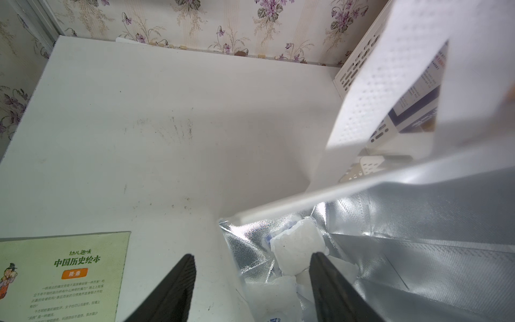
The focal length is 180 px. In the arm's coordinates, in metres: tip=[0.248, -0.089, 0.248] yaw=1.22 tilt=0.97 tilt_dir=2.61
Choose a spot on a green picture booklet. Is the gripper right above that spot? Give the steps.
Green picture booklet: at (64, 279)
Spot straight below the gripper: (219, 260)
Gap right in the picture ≈ -0.212 m
Gap up in the picture ≈ -0.021 m
Picture right, in the arm's axes = (cos(yaw), sin(yaw)) = (cos(1.22), sin(1.22)) = (0.344, 0.939)
Picture up, in the arm's axes = (-sin(yaw), cos(yaw)) = (-0.939, 0.344)
Move = gap right · picture right + gap up · picture up = -0.212 · (0.344, 0.939) + (-0.021) · (-0.939, 0.344) = (-0.053, -0.206) m
Goal = tip + move = (0.248, -0.089) + (-0.053, -0.206) = (0.195, -0.295) m
Length of the move = √((-0.053)² + (-0.206)²) = 0.213 m
Lined up (within 0.02 m)? 0.213 ≥ 0.02, so no
